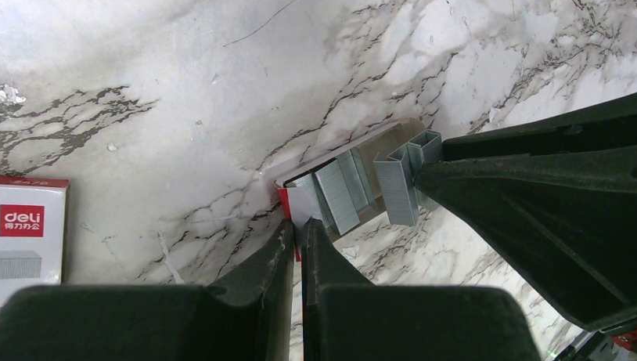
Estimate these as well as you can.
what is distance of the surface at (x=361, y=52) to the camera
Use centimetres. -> approx. 15 cm
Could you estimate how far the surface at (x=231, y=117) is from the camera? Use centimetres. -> approx. 13 cm
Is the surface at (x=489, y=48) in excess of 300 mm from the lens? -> no
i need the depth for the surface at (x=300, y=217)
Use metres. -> approx. 0.14 m
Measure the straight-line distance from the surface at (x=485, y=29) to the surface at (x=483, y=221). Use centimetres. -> approx. 11 cm
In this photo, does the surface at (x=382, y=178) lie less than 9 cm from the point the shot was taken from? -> no
